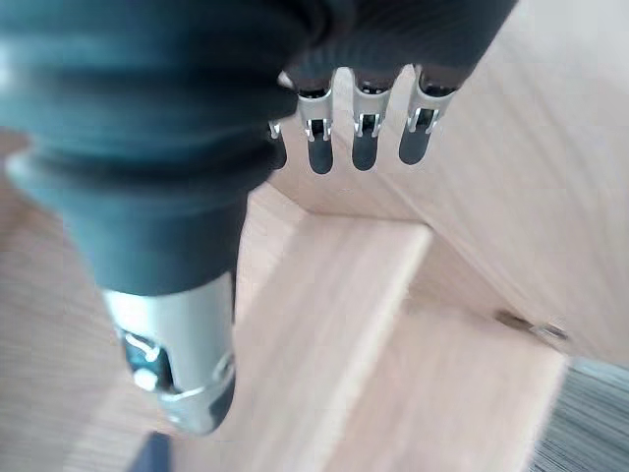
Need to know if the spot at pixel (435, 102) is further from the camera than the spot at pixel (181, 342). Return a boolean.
true
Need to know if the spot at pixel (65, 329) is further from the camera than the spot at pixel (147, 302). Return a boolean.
true
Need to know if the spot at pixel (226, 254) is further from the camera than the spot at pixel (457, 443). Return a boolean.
false
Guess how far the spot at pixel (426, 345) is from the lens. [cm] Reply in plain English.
Roughly 52.9 centimeters from the viewpoint.
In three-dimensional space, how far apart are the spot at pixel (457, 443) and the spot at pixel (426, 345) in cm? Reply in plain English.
Just about 14.4 centimeters.
